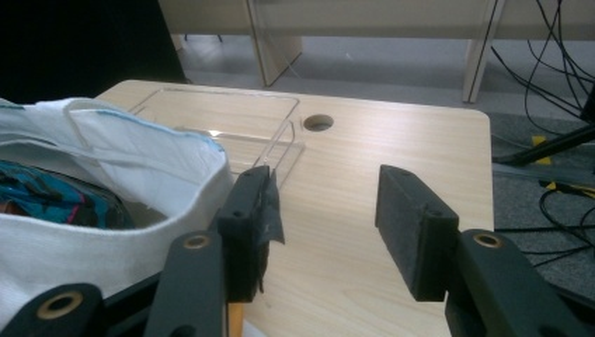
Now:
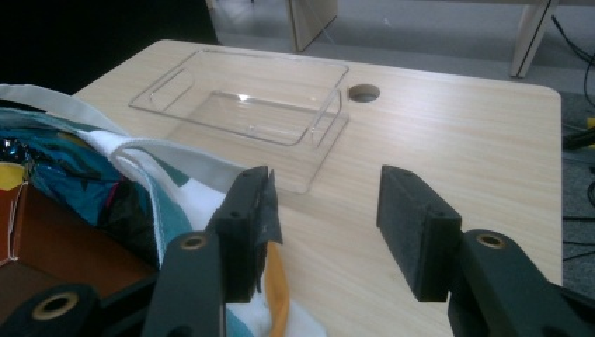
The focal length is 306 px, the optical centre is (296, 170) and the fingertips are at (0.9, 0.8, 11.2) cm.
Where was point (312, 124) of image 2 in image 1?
[264, 153]
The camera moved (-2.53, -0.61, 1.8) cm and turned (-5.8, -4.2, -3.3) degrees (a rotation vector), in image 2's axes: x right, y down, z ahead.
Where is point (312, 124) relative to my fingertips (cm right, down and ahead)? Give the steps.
Same point in image 1: (264, 153)
Lens distortion: small
Corrected for the turn = (264, 153) rotated by (5.8, 4.2, 3.3) degrees = (288, 121)
Parallax in x = 288 - 312 = -24 px
Pixels from centre = 288 - 296 = -8 px
Depth = (focal length * move right - pixels from centre * move ahead) / parallax = (306 * (-2.53) - (-8) * 1.8) / (-24) = (-774.18 - (-14.4)) / (-24) = -759.78 / (-24) = 31.7 cm
Right of the camera = (x - centre x) * depth / focal length = (312 - 296) * 31.7 / 306 = 1.7 cm
Down from the camera = (y - centre y) * depth / focal length = (124 - 170) * 31.7 / 306 = -4.8 cm
Offset = (right, down, depth) - fingertips = (1.7, -4.8, 31.7) - (0.9, 0.8, 11.2) = (0.8, -5.6, 20.5) cm
If I closed now, would that point be between the fingertips? no
